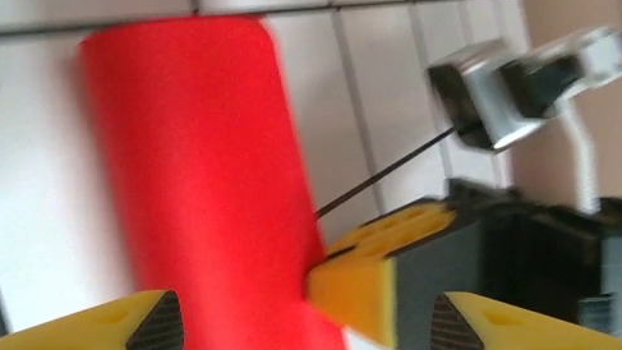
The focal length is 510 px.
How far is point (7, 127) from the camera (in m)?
0.144
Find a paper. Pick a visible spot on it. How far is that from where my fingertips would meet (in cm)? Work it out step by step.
Where the fingertips would meet: pixel (306, 314), depth ≈ 9.4 cm
Paper: pixel (206, 229), depth ≈ 16.6 cm
Forward = object depth - fingertip depth = 16.6 - 9.4 = 7.2 cm
Right of the fingertips ≈ -3.2 cm
Down from the fingertips ≈ -0.2 cm
Straight-line distance = √(forward² + right² + down²) = √(7.2² + (-3.2)² + (-0.2)²) = 7.9 cm
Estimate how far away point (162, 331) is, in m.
0.087
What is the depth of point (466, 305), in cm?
8.1
